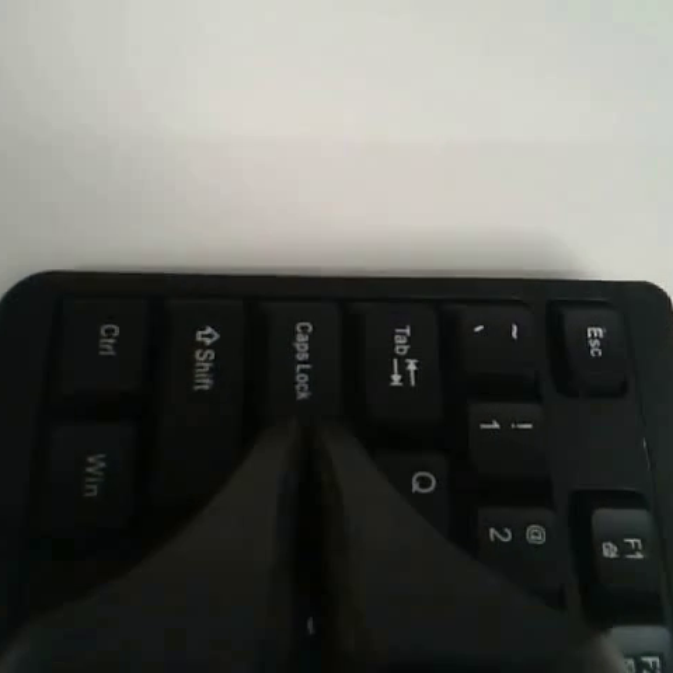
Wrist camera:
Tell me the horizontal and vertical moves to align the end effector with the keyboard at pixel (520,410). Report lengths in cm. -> 4.0 centimetres to the right, then 1.1 centimetres up
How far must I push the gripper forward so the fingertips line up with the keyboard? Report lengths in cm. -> 1.2 centimetres
